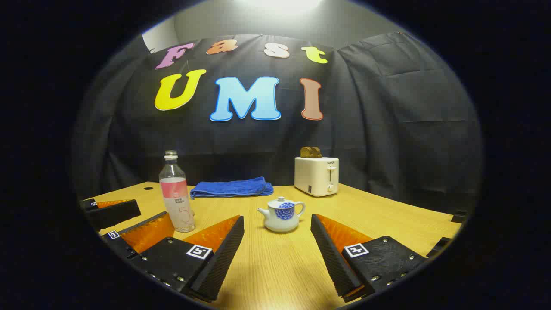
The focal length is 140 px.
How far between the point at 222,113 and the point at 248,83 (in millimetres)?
241

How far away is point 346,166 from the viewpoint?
73.7cm

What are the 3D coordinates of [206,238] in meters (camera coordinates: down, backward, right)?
(0.077, -0.087, -0.059)

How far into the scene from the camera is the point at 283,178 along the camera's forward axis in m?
0.70

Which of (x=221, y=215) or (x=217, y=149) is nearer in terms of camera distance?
(x=221, y=215)

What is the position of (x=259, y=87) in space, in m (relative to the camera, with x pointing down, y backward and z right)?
(-0.434, -0.648, -0.087)

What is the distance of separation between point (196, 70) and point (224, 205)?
0.86 metres

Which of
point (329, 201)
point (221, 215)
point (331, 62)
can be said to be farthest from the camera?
point (331, 62)

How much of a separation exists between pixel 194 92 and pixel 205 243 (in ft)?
2.55

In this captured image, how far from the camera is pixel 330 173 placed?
0.48 metres

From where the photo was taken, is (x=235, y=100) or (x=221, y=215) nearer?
(x=221, y=215)

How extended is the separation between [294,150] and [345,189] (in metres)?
0.34

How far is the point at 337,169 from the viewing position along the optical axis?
19.31 inches

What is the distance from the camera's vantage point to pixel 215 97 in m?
0.59

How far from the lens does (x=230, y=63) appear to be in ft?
2.02

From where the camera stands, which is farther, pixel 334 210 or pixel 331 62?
pixel 331 62

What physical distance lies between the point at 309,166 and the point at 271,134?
10.54 inches

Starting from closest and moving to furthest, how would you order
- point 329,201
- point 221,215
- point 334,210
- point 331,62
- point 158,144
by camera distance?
point 221,215 < point 334,210 < point 329,201 < point 158,144 < point 331,62

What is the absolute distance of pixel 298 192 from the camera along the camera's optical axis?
58.1 centimetres

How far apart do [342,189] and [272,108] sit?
22.37 inches

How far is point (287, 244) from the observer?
0.22m

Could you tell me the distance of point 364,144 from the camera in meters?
0.69

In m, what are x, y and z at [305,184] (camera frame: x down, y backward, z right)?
(0.121, -0.552, 0.123)
